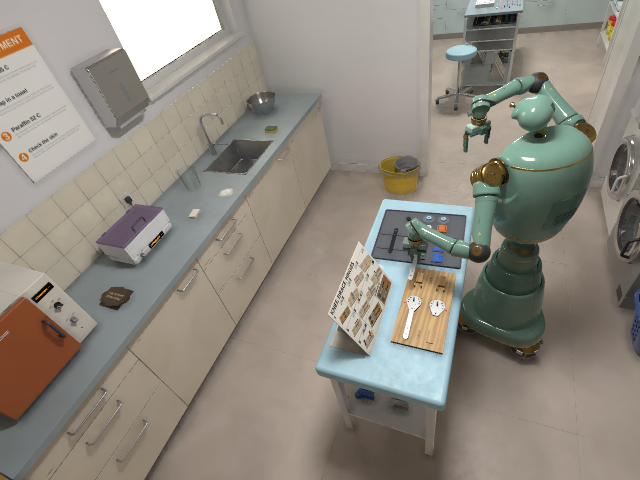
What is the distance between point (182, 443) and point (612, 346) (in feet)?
8.659

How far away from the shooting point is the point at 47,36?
1.851 meters

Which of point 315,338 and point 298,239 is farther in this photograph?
point 298,239

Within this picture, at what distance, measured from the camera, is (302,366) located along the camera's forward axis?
8.140 feet

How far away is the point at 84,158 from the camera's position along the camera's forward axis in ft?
6.895

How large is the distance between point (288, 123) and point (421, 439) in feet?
8.004

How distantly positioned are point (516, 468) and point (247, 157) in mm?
2741

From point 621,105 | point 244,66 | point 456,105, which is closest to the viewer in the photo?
point 621,105

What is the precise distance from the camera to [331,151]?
3925 millimetres

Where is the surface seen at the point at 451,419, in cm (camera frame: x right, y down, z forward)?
(73.6, 100.5, 208.6)

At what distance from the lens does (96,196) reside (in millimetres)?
2191

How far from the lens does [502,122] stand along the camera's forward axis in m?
4.149

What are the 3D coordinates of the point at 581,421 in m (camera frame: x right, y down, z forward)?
(1.379, 0.957, 1.965)

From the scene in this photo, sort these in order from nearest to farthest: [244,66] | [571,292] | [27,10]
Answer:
[27,10] → [571,292] → [244,66]

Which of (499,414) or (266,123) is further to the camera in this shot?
(266,123)

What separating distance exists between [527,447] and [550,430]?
161mm

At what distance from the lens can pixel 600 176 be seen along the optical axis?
3.103m

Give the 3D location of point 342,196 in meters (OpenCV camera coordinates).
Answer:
(0.225, -0.434, 3.720)

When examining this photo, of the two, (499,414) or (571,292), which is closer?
(499,414)

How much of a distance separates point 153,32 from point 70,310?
192.6 cm

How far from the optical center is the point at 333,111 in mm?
3584

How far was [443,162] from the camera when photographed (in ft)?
12.526

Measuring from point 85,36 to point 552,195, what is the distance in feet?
7.991
